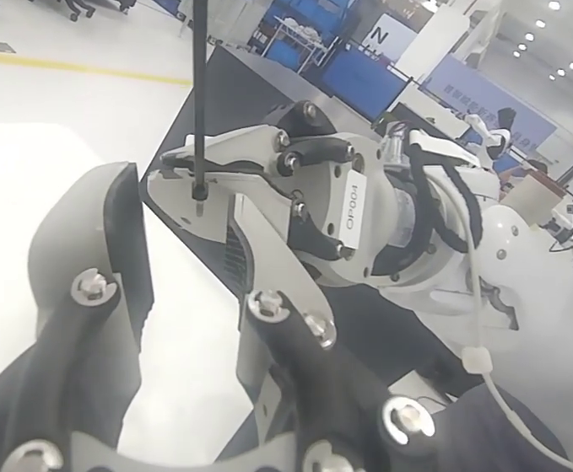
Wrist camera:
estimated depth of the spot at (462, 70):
647 cm
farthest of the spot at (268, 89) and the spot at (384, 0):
The spot at (384, 0)
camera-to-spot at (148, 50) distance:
374 cm
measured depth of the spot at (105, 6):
393 cm
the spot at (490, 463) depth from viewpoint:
51 cm
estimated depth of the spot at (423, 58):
661 cm
